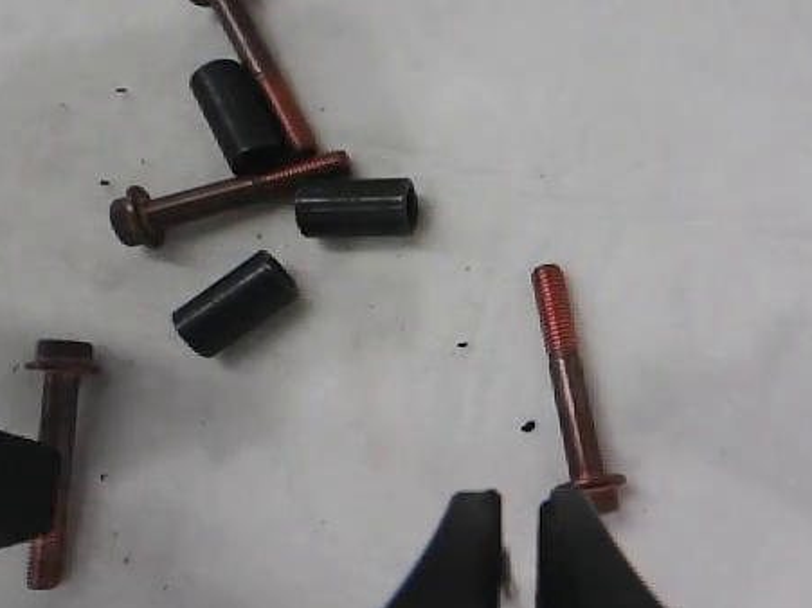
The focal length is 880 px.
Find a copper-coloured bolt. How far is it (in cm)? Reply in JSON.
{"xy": [65, 360], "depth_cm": 27.8}
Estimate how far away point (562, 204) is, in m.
0.276
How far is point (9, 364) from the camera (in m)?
0.292
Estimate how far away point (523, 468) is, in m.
0.263
